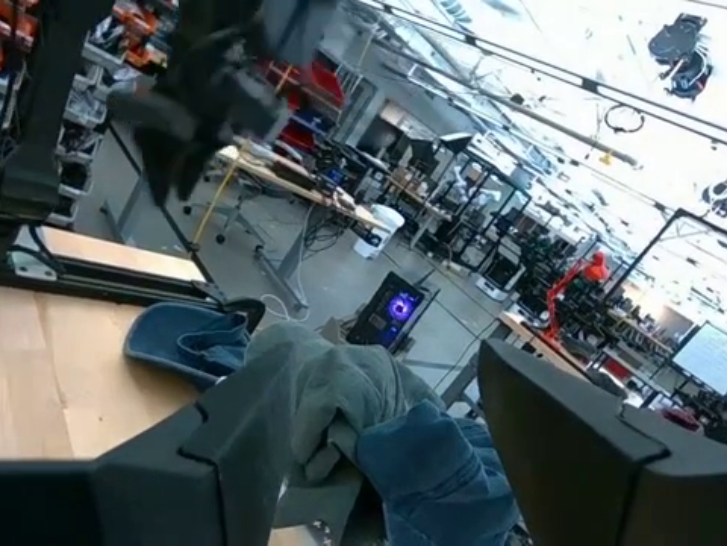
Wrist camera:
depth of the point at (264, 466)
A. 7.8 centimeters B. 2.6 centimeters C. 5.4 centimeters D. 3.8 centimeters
A.

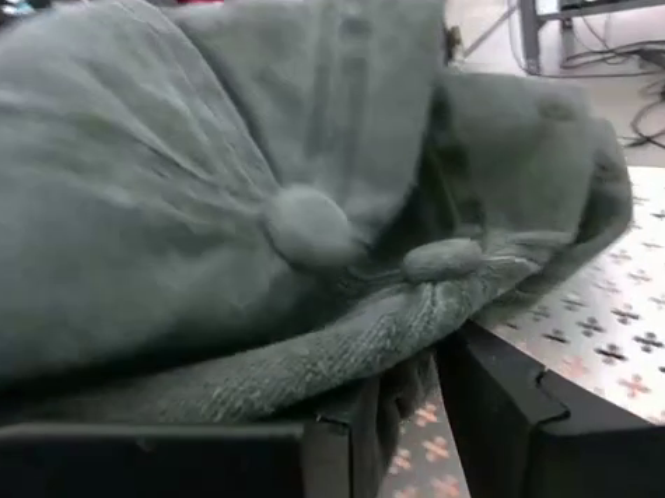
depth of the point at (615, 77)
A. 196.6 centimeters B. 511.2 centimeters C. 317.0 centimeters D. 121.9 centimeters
A.

